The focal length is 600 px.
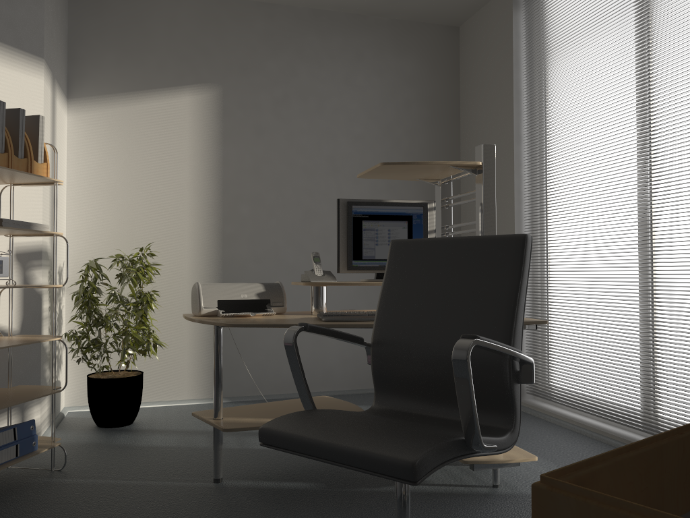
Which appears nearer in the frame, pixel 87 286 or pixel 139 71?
pixel 87 286

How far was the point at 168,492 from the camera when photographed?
8.36 ft

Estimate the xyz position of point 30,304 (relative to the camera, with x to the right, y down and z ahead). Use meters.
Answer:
(-1.70, 0.25, 3.24)

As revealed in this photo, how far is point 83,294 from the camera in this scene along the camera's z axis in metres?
3.60

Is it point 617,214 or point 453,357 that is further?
point 617,214

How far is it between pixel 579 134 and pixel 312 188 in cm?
193

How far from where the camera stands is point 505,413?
5.46 ft

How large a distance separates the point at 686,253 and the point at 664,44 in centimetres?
106

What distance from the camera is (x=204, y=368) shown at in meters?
4.34

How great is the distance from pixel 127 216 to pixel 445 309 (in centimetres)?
307

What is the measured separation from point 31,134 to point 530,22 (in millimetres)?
3240

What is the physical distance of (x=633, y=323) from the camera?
10.5 ft

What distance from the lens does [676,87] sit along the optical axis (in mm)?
2931

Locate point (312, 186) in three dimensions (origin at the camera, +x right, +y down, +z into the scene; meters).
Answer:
(-0.25, -0.56, 4.60)

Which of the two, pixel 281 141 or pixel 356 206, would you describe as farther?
pixel 281 141

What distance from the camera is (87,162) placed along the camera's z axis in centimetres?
415

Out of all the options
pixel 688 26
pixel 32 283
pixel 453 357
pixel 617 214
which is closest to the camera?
pixel 453 357

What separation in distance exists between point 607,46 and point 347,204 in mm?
1815

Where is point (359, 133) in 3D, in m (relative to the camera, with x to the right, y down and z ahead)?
(0.11, -0.99, 4.72)

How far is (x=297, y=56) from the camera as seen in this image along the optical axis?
4.59 metres

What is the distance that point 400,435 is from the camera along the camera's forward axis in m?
1.41

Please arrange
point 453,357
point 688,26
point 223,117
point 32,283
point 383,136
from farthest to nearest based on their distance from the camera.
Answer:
point 383,136
point 223,117
point 32,283
point 688,26
point 453,357

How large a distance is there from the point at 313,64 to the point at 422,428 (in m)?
3.70
